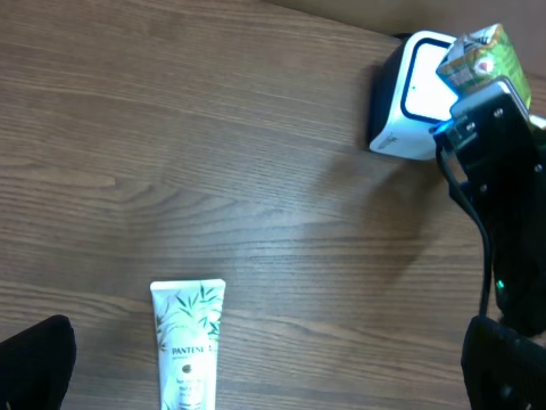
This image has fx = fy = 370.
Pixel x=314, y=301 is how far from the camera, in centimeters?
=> roughly 42.0 cm
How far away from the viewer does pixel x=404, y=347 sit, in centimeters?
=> roughly 43.6 cm
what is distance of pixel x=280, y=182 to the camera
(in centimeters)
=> roughly 43.2 cm
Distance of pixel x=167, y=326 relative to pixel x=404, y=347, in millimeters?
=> roughly 273 mm
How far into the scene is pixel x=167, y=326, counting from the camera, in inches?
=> roughly 14.5 in
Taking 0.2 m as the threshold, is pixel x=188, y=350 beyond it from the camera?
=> yes
